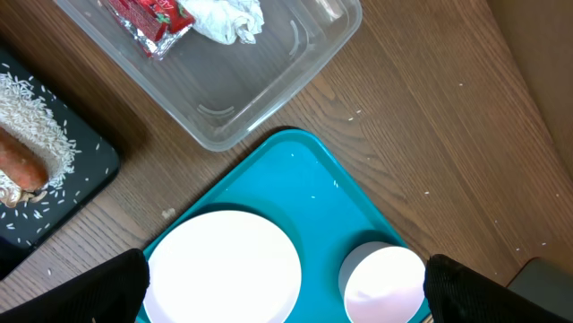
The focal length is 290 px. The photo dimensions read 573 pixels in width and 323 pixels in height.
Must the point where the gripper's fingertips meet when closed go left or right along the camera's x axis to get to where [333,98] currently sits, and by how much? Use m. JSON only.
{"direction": "right", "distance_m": 0.058}

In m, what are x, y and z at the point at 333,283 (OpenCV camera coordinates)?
(0.063, 0.168, 0.404)

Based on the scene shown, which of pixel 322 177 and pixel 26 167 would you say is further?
pixel 322 177

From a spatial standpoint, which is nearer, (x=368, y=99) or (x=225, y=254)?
(x=225, y=254)

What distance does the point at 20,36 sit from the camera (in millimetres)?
278

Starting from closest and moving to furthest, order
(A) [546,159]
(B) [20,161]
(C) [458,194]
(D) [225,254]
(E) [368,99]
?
1. (B) [20,161]
2. (D) [225,254]
3. (E) [368,99]
4. (C) [458,194]
5. (A) [546,159]

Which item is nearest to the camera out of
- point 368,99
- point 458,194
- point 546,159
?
point 368,99

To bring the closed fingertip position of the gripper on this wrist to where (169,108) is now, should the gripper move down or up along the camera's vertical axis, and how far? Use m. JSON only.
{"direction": "up", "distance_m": 0.092}

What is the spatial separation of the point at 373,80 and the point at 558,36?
228 millimetres

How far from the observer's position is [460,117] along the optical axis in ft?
1.365

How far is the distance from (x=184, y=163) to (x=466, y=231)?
1.402 ft

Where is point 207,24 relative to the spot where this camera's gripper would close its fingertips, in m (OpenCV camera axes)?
(-0.076, -0.166, 0.182)

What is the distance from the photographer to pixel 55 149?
28.7 cm

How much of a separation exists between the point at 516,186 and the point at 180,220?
0.506 meters

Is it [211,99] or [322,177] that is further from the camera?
[322,177]

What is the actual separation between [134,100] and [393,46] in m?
0.319

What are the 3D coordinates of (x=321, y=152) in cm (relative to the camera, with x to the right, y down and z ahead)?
(4.2, -1.4, 36.0)

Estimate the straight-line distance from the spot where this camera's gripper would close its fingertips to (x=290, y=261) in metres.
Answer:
0.287

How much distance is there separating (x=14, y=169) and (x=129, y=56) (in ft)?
0.503

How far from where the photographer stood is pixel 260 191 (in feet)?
1.172

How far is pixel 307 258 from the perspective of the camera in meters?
0.387

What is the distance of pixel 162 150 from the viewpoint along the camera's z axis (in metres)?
0.324

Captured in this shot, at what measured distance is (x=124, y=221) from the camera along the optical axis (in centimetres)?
32.6

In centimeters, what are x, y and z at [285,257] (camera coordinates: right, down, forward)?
(-0.4, 11.8, 36.7)

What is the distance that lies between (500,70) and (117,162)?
0.521 metres

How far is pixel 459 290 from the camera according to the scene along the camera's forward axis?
0.252 feet

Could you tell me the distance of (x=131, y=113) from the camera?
311 mm
